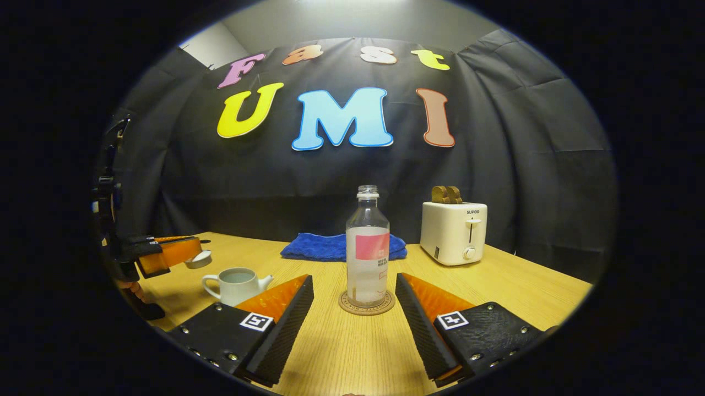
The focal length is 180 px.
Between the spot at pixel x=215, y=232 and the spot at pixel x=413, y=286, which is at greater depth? spot at pixel x=215, y=232
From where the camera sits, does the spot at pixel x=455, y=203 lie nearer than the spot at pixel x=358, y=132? Yes
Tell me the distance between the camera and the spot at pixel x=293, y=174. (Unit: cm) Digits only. 59.5
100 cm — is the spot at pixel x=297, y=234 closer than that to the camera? Yes
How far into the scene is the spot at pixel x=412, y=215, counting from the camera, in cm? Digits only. 59.5
